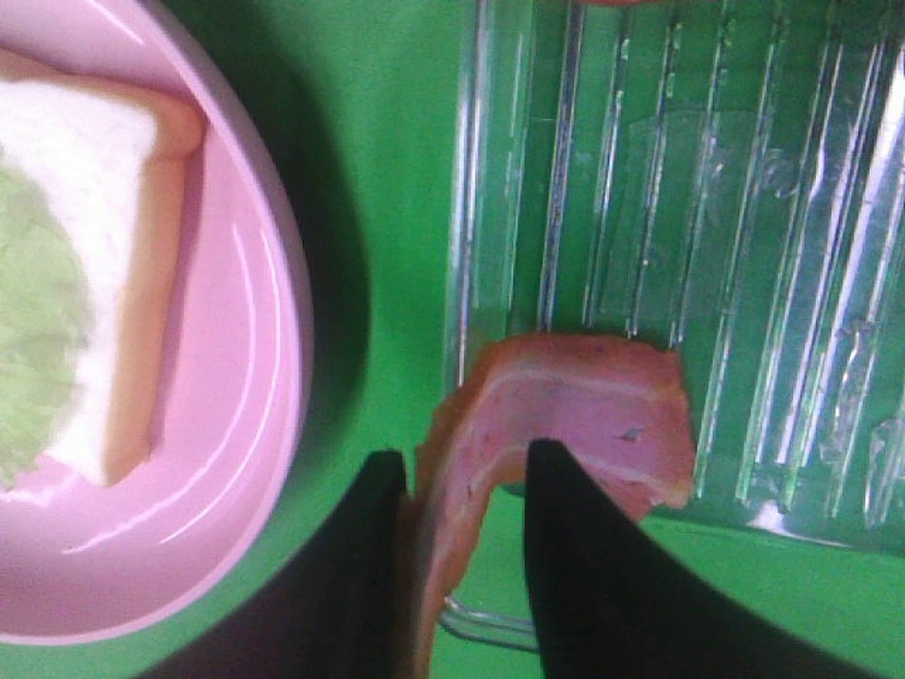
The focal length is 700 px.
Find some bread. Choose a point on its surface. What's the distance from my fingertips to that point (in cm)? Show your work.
Where the fingertips would meet: pixel (453, 496), depth: about 12.0 cm
Bread: pixel (105, 147), depth: about 16.5 cm
Forward = object depth - fingertip depth = 16.5 - 12.0 = 4.5 cm
Right of the fingertips: about -8.0 cm
Down from the fingertips: about -7.0 cm
Distance = sqrt(forward^2 + right^2 + down^2) = sqrt(4.5^2 + (-8.0)^2 + (-7.0)^2) = 11.5 cm
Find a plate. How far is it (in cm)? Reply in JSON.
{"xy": [99, 562], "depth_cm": 22.1}
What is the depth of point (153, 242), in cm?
17.5
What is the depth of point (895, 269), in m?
0.17
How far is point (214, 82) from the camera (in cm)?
15.6
